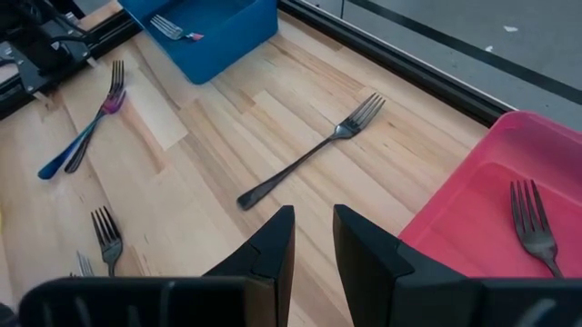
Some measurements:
[request] Measure the width of the dark grey fork near 104,223 from the image.
[reply] The dark grey fork near 104,223 has a width of 1.1 inches.
[request] Compute the depth of the dark grey fork near 104,223 in camera coordinates.
[reply] The camera is separated from the dark grey fork near 104,223 by 14.0 inches.
[request] How far off is the red tray near 459,231 from the dark grey fork near 104,223?
[reply] Going straight from the dark grey fork near 104,223 to the red tray near 459,231 covers 15.5 inches.
